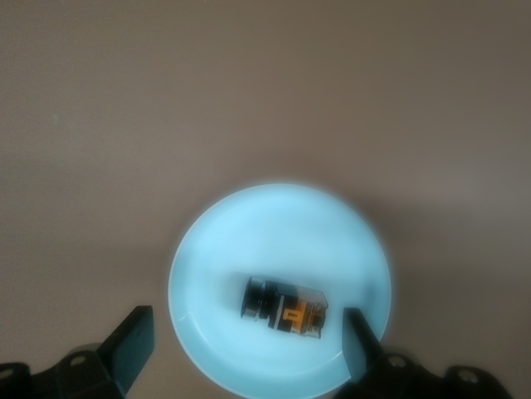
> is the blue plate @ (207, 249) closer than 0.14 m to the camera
Nope.
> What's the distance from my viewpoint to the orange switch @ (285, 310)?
0.250 m.
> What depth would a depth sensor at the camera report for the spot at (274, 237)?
0.279 m.
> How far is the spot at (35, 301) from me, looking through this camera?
0.287 m.
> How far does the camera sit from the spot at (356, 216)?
0.262 m.
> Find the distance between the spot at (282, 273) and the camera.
0.281 m.
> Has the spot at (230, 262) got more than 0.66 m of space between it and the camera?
Nope.
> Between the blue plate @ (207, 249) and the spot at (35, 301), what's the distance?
0.165 m.
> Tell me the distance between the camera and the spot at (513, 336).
0.285 m.
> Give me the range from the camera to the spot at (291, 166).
0.280 m.
